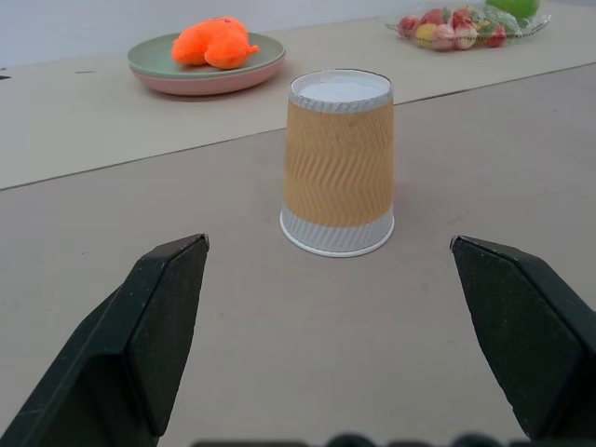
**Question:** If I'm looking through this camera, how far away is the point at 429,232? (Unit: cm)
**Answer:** Approximately 22.6 cm.

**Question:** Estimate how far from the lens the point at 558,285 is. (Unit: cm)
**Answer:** Approximately 6.8 cm.

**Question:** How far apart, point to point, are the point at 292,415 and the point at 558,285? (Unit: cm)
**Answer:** Approximately 10.9 cm.

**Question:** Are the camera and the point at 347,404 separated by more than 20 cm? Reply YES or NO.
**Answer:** NO.

